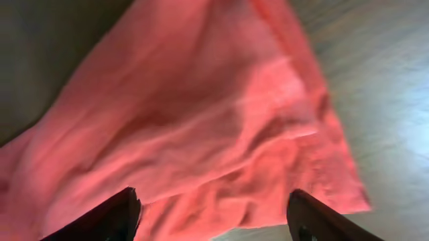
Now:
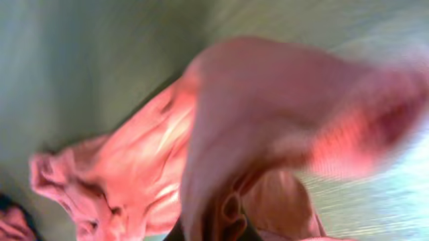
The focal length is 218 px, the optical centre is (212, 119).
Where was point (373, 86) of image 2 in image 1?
out of view
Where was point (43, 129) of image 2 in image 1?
out of view
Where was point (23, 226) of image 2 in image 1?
out of view
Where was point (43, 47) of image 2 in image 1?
out of view
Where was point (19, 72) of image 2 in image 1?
out of view
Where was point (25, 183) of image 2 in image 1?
out of view
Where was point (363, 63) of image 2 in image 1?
out of view
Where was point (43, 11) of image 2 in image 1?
out of view
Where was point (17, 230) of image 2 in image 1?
out of view
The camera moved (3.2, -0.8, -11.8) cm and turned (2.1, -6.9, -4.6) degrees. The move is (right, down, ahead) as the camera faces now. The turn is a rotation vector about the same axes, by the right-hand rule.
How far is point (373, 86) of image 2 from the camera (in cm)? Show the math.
In image 1: out of view, so can't triangulate
Depth by eye ~ 17.9 cm
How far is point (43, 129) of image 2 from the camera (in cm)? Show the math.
In image 1: out of view, so can't triangulate
Depth by eye ~ 43.7 cm
